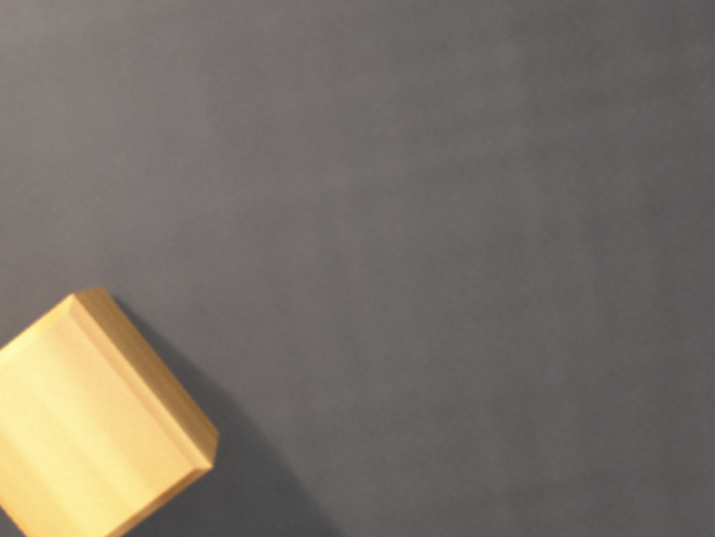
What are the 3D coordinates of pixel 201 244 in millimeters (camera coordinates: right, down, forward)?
(-20, -3, 95)

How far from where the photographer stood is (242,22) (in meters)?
0.095

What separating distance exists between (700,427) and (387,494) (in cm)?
4.1

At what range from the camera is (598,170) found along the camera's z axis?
0.101 metres

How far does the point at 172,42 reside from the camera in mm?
94

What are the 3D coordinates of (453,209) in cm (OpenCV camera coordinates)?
(1.2, -0.7, 9.9)

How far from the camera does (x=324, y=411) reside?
0.322ft

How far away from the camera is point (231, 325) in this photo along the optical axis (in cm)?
9.6

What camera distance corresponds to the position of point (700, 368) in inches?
4.10

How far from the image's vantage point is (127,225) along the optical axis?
0.309 feet

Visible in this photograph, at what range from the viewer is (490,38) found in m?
0.099
